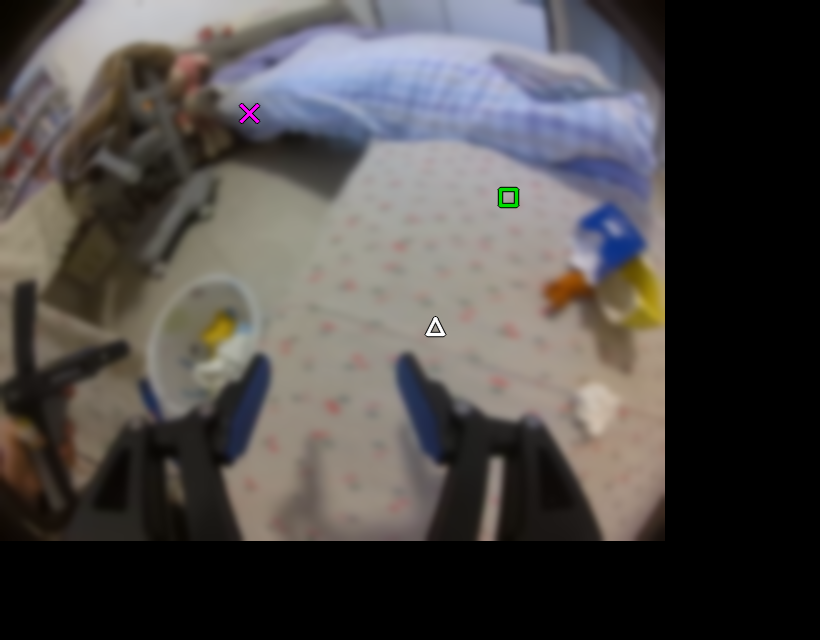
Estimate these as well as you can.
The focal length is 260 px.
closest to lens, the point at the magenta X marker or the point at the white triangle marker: the point at the white triangle marker
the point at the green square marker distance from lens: 24cm
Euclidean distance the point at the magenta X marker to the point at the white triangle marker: 105cm
